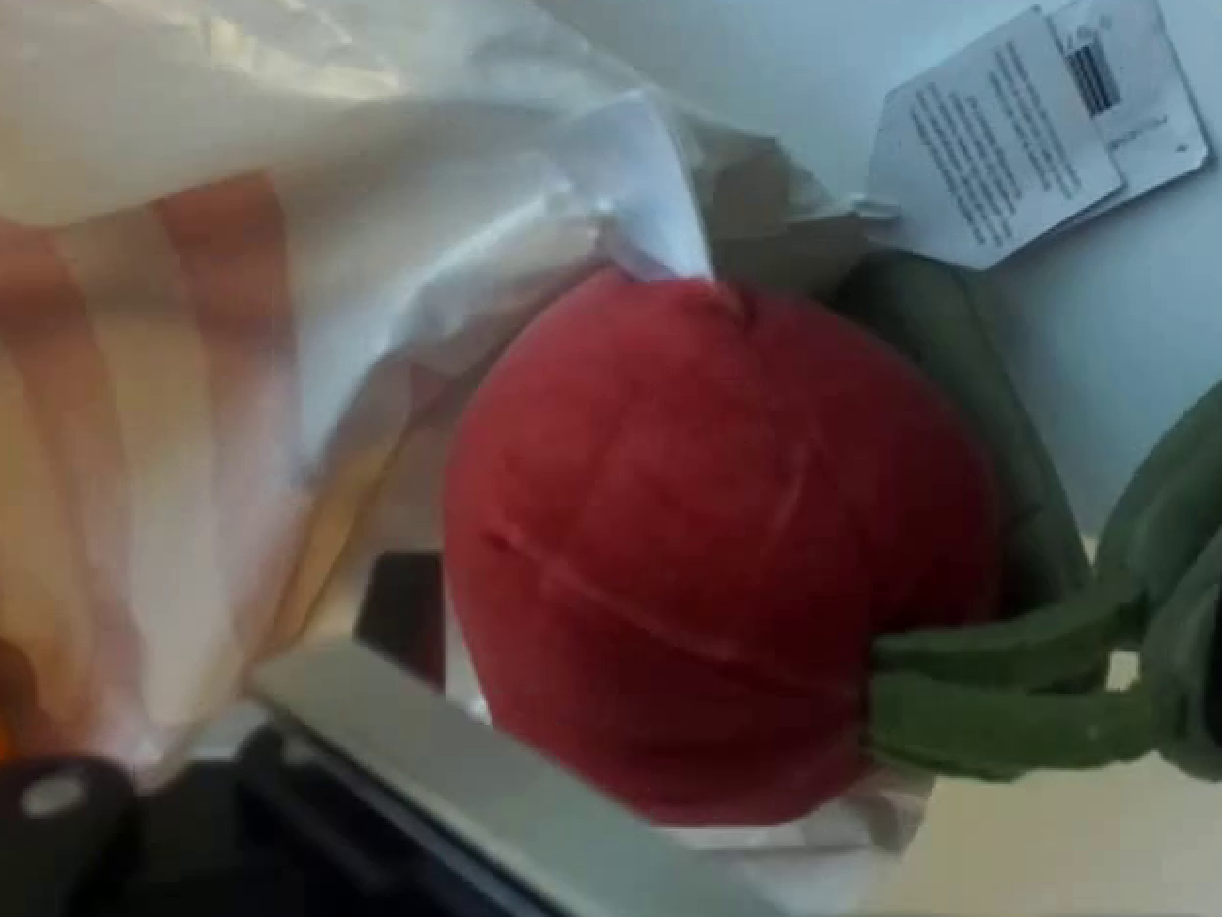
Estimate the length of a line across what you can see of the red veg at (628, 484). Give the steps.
Physical size ≈ 6.5 cm
Opposite edges: (486, 375), (871, 671)
Apparent size = √((871 - 486)² + (671 - 375)²) = 486 px
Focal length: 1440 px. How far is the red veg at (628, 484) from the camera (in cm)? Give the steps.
Distance from the camera = focal length × physical size / apparent size = 1440 × 6.5 / 486 = 19.3 cm
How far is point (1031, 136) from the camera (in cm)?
22.5
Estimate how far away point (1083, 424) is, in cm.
24.9
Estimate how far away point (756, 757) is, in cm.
18.8
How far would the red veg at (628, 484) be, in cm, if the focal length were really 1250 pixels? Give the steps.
Distance from the camera = focal length × physical size / apparent size = 1250 × 6.5 / 486 = 16.7 cm
